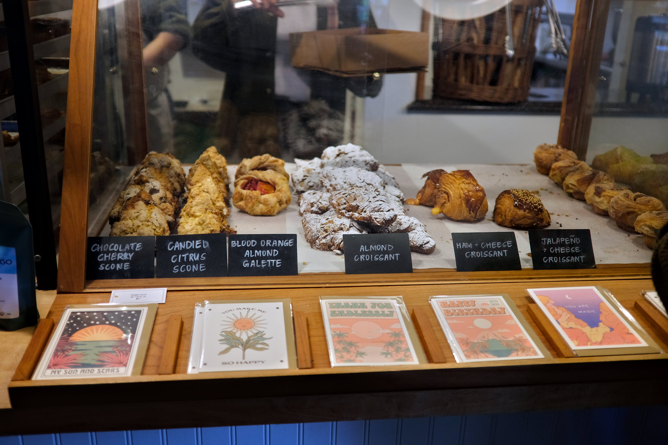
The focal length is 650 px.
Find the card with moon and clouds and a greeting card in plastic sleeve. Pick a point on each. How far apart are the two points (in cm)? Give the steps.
Card with moon and clouds: pixel (592, 320), depth ≈ 71.1 cm
Greeting card in plastic sleeve: pixel (485, 328), depth ≈ 69.6 cm
Difference across the image ≈ 11.9 cm
Depth difference = 71.1 − 69.6 = 1.5 cm
Total distance = √(difference across the image² + depth difference²) = √(11.9² + 1.5²) = 12.0 cm
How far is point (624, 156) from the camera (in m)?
1.018
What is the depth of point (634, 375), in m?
0.678
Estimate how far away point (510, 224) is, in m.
0.901
